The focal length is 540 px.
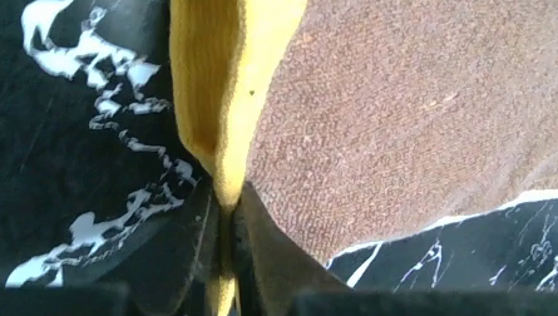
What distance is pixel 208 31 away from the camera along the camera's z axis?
10.7cm

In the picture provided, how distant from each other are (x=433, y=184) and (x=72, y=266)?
0.12 meters

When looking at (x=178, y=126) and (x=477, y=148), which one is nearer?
(x=178, y=126)

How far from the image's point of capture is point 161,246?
0.309 feet

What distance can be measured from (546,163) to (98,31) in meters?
0.20

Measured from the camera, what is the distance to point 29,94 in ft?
0.34

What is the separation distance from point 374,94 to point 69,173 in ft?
0.27

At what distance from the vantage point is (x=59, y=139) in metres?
0.11

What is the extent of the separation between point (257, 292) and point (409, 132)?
109mm

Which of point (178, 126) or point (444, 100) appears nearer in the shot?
point (178, 126)

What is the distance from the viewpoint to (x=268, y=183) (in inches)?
5.90

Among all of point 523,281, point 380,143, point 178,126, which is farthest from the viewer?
point 523,281

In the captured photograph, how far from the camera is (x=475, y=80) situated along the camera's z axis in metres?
0.17

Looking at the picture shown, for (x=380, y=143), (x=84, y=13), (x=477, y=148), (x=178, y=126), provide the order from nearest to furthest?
(x=84, y=13), (x=178, y=126), (x=380, y=143), (x=477, y=148)

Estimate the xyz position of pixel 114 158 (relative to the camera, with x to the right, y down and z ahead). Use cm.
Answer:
(-3.9, 0.0, 12.5)

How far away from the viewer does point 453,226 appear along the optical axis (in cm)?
24.9

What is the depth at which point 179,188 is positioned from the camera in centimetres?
14.3

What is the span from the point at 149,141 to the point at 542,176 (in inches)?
7.31

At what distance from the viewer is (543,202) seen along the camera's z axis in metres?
0.29

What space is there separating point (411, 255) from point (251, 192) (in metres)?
0.14

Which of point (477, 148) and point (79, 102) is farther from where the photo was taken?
point (477, 148)

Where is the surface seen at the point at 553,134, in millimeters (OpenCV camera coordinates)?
(109, -10, 225)

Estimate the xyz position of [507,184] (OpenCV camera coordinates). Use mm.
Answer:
(93, 11, 231)
